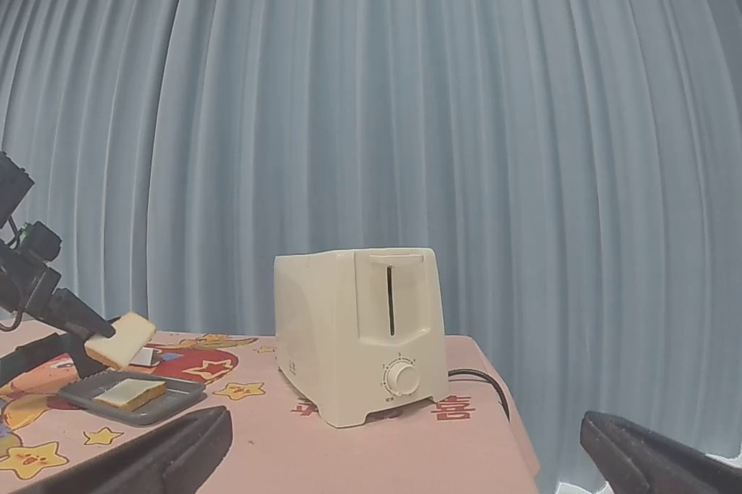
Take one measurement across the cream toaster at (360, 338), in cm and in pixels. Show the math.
Real span ~ 15.1 cm
Endpoints: (351, 250), (368, 415)
Span in pixels = sqrt((368 - 351)**2 + (415 - 250)**2) = 166 px
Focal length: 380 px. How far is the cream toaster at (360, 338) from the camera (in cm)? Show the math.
Distance from the camera = focal length * real span / span in pixels = 380 * 15.1 / 166 = 34.6 cm
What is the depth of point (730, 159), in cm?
110.1
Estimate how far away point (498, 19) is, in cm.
121.8
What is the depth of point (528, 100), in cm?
119.3
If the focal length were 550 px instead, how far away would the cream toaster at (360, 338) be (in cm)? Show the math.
Distance from the camera = focal length * real span / span in pixels = 550 * 15.1 / 166 = 50.0 cm
